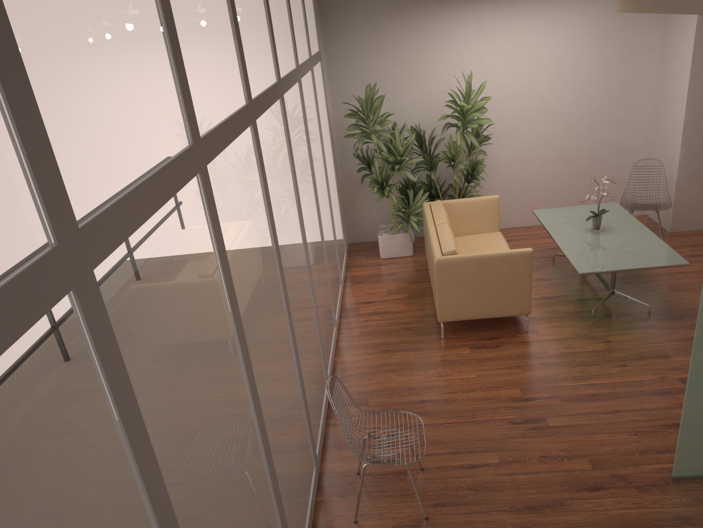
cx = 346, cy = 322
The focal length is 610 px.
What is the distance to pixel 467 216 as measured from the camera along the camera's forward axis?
691 cm

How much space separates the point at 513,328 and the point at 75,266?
4927 mm

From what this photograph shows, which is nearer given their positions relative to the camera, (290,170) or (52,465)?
(52,465)

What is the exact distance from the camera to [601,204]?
6867mm

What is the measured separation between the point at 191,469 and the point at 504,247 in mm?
5203

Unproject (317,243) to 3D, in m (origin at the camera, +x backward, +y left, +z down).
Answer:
(-5.19, 0.25, -0.68)

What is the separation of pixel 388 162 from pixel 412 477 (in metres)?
4.94

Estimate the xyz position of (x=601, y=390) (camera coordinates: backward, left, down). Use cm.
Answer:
(-472, -198, 52)

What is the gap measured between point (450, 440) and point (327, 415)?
40.2 inches

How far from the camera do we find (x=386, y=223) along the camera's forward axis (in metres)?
8.22

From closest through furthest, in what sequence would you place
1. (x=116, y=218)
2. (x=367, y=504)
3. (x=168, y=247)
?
(x=116, y=218) → (x=168, y=247) → (x=367, y=504)

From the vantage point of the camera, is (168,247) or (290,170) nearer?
(168,247)

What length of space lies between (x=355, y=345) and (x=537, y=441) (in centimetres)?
209

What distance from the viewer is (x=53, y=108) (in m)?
1.29

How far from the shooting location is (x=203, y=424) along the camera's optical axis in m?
2.03

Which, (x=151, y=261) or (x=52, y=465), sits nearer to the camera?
(x=52, y=465)

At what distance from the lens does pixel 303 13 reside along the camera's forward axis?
557cm

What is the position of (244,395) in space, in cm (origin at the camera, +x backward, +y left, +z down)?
(-255, 43, 31)

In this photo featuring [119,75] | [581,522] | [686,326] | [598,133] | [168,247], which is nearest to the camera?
[119,75]

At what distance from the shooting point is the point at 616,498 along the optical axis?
373 centimetres

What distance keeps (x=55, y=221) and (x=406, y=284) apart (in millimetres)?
5820

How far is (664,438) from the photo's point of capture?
4.15 m

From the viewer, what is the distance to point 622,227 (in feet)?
20.2
